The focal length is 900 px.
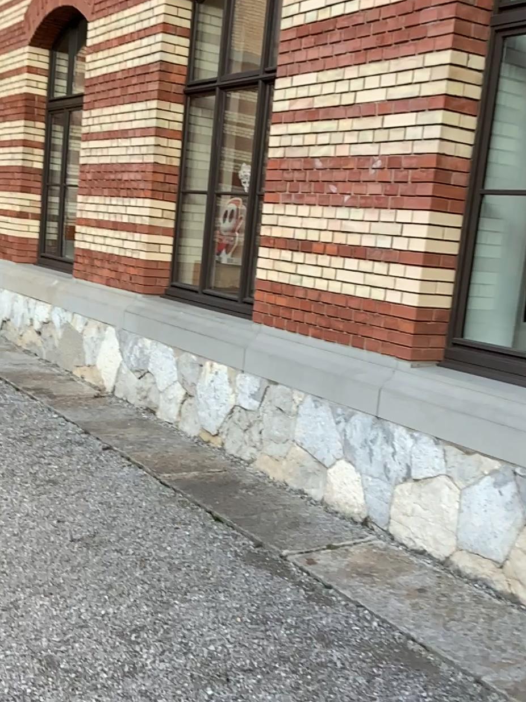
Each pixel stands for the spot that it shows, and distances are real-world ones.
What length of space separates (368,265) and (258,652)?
229 cm

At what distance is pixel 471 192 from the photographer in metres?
4.65

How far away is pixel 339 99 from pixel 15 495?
2.78m

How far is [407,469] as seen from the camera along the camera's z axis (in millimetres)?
4553

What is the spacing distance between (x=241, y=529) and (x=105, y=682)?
1673mm

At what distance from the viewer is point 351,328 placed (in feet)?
16.2

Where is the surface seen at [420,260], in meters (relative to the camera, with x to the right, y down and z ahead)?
(0.82, -0.47, 4.71)

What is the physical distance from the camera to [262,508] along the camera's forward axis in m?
4.92

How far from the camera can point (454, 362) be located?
4.59 meters

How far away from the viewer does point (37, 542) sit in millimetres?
4207

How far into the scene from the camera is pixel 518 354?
449cm

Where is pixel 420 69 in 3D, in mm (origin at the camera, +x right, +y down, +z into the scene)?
(812, -1455, 4673)

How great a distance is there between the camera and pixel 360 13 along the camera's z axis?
4.88 meters

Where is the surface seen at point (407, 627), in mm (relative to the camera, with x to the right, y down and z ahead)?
(578, 1105, 3606)

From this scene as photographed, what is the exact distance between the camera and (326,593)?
389 cm
